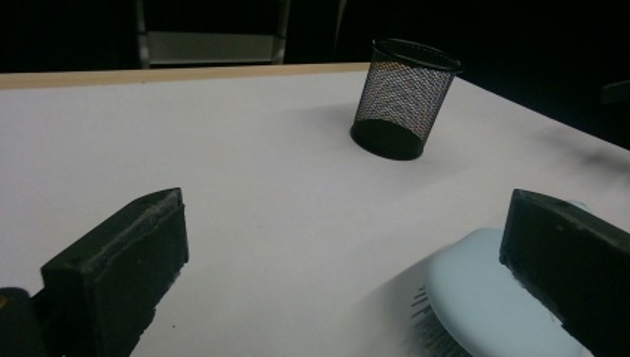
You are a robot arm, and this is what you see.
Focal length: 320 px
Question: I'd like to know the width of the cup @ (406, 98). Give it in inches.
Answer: approx. 3.0 in

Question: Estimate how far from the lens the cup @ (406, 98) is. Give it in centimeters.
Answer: approx. 29.7 cm

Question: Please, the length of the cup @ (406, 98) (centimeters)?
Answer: approx. 12.4 cm

